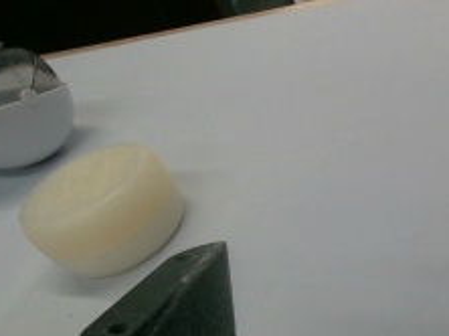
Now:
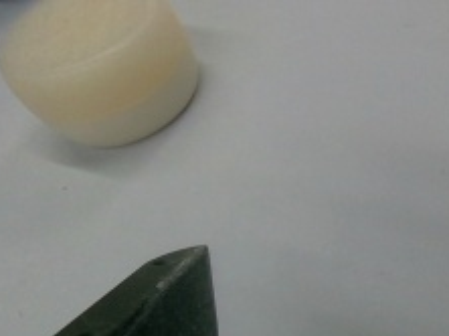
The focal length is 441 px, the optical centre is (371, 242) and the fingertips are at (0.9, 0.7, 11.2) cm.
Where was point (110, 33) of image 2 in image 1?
[109, 183]
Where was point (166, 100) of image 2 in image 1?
[156, 229]
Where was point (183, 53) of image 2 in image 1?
[170, 190]
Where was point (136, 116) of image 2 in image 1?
[131, 245]
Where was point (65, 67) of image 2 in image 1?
[73, 214]
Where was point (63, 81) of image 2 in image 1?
[71, 225]
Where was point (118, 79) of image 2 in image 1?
[115, 217]
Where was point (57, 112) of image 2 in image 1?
[67, 251]
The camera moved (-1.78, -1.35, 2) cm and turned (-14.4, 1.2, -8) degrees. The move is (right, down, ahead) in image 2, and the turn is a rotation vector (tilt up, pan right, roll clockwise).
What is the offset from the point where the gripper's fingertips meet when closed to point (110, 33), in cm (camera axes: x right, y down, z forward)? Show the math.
Match in image 1: (109, 183)
Lens distortion: small
Without the rotation = (109, 183) rotated by (14.4, -1.2, 8) degrees = (94, 21)
Disparity in x = 94 - 110 = -16 px
Pixels from centre = 94 - 371 = -277 px
Depth = (focal length * move right - pixels from centre * move ahead) / disparity = (441 * (-1.78) - (-277) * 2) / (-16) = (-784.98 - (-554)) / (-16) = -230.98 / (-16) = 14.4 cm
Right of the camera = (x - centre x) * depth / focal length = (110 - 371) * 14.4 / 441 = -8.5 cm
Down from the camera = (y - centre y) * depth / focal length = (33 - 242) * 14.4 / 441 = -6.8 cm
From the fingertips = (right, down, depth) - fingertips = (-8.5, -6.8, 14.4) - (0.9, 0.7, 11.2) = (-9.4, -7.5, 3.2) cm
Would closing now pinch that exact spot? no
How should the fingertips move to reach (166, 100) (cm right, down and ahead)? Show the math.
Match in image 1: (156, 229)
Lens distortion: small
Without the rotation = (156, 229) rotated by (14.4, -1.2, 8) degrees = (146, 81)
Disparity in x = 146 - 166 = -20 px
Pixels from centre = 146 - 371 = -225 px
Depth = (focal length * move right - pixels from centre * move ahead) / disparity = (441 * (-1.78) - (-225) * 2) / (-20) = (-784.98 - (-450)) / (-20) = -334.98 / (-20) = 16.7 cm
Right of the camera = (x - centre x) * depth / focal length = (166 - 371) * 16.7 / 441 = -7.8 cm
Down from the camera = (y - centre y) * depth / focal length = (100 - 242) * 16.7 / 441 = -5.4 cm
From the fingertips = (right, down, depth) - fingertips = (-7.8, -5.4, 16.7) - (0.9, 0.7, 11.2) = (-8.7, -6.1, 5.5) cm
Would closing now pinch that exact spot? no
